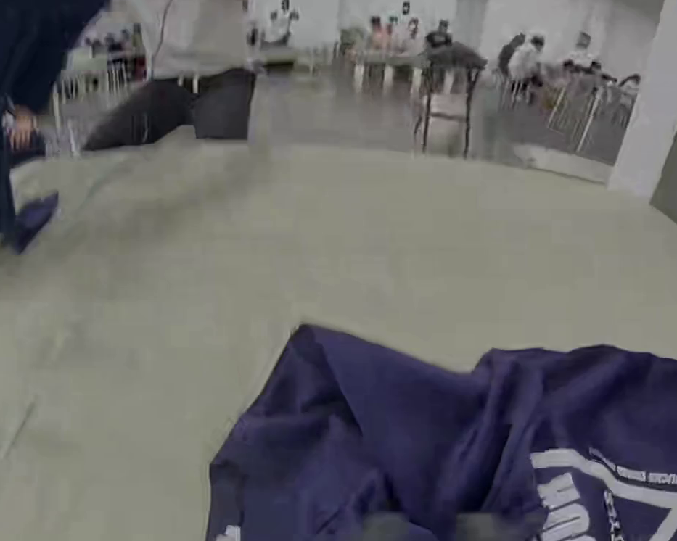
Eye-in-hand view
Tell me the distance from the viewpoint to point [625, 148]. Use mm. Its depth is about 1306mm.
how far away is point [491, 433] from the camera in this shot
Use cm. The camera is 27.6cm from point [491, 433].
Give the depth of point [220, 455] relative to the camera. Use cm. Point [220, 455] sits about 30.2cm away.
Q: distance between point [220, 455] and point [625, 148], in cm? That's roughly 167.9cm.
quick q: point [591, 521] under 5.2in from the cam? no
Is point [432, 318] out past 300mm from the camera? yes
